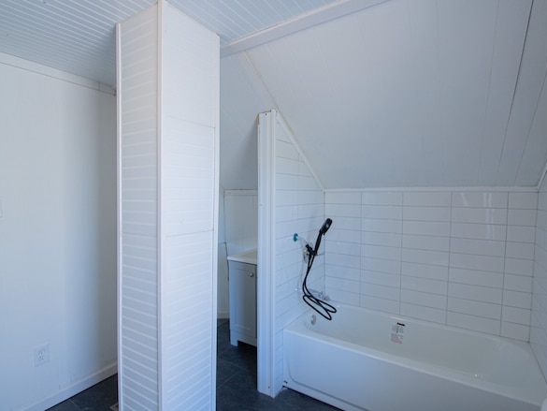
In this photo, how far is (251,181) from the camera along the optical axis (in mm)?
2908

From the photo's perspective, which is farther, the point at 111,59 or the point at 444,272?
the point at 444,272

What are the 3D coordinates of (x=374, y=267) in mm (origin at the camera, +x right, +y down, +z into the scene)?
(859, 524, 2405)

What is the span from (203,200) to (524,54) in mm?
1619

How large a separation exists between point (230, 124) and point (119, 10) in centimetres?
103

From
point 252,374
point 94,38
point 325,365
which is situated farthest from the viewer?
point 252,374

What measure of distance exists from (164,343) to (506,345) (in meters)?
2.18

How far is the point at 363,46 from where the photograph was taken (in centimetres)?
142

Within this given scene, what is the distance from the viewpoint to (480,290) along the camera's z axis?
6.62ft

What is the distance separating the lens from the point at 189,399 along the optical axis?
140cm

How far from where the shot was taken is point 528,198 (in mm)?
1843

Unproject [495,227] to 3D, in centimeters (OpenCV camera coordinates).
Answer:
(155, 16, 196)

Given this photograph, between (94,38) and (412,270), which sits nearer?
(94,38)

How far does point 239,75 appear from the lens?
1.82 metres

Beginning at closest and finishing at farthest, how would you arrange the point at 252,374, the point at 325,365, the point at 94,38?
the point at 94,38 → the point at 325,365 → the point at 252,374

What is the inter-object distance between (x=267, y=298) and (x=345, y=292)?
2.90 feet

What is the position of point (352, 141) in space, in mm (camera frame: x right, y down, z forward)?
(548, -441, 1974)

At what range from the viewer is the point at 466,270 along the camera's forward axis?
2057 millimetres

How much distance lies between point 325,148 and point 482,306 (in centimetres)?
161

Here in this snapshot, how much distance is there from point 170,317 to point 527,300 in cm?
226

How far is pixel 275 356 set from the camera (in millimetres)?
2038

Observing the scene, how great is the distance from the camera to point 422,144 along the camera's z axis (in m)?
1.81

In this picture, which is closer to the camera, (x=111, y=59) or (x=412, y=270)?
(x=111, y=59)
